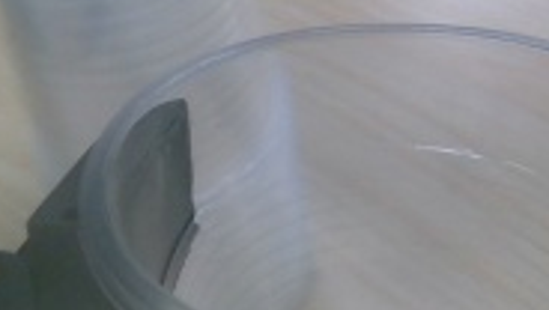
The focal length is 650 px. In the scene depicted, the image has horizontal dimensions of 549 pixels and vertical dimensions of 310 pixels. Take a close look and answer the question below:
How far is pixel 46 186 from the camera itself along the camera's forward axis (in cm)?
28.7

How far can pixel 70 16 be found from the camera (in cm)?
13.5

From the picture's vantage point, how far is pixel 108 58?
0.132 meters

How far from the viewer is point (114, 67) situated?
13.3 centimetres

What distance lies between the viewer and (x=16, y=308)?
6.6 centimetres

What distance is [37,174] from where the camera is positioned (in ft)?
0.962

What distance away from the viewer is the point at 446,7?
0.340m

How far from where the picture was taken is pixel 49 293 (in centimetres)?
7.8

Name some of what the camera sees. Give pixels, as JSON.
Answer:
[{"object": "single clear cup", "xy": [413, 242]}]
